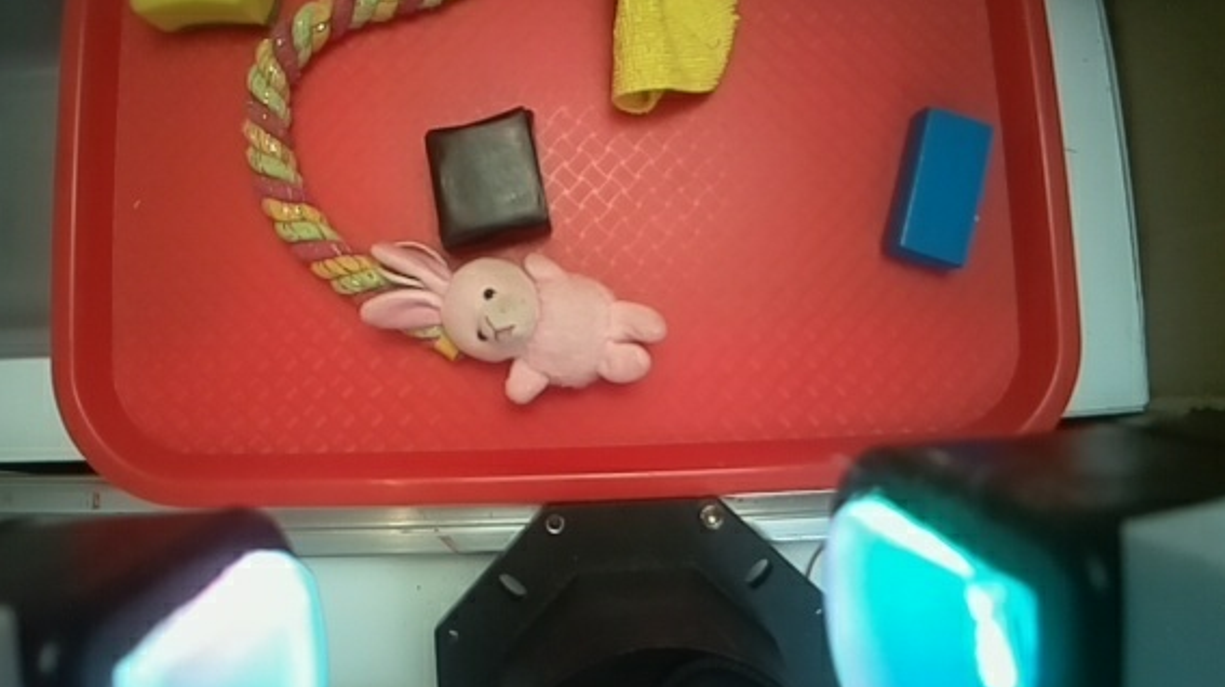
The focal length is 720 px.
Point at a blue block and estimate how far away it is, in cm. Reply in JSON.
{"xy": [947, 150], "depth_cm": 28.7}
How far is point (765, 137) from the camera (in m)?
0.30
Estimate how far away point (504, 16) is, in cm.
30.0
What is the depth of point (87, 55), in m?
0.28
